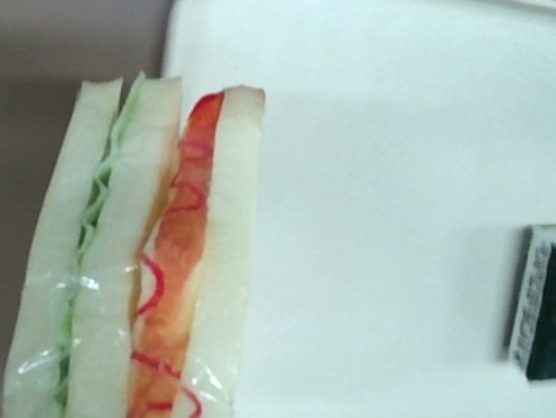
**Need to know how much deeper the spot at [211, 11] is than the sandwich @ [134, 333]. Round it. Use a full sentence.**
Along the optical axis, the spot at [211, 11] lies beyond the sandwich @ [134, 333] by 5 in.

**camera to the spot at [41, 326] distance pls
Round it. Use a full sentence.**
The range from the camera to the spot at [41, 326] is 4 in.

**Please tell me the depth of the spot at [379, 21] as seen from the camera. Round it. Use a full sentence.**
The spot at [379, 21] sits 10 in from the camera.

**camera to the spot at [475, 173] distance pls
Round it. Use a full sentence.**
In this image, the depth of the spot at [475, 173] is roughly 11 in.

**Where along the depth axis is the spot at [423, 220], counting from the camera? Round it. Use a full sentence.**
The spot at [423, 220] sits 11 in from the camera.

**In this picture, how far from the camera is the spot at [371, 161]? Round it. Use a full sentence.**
The spot at [371, 161] lies at roughly 11 in from the camera.

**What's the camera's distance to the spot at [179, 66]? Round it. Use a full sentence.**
The spot at [179, 66] has a depth from the camera of 10 in.

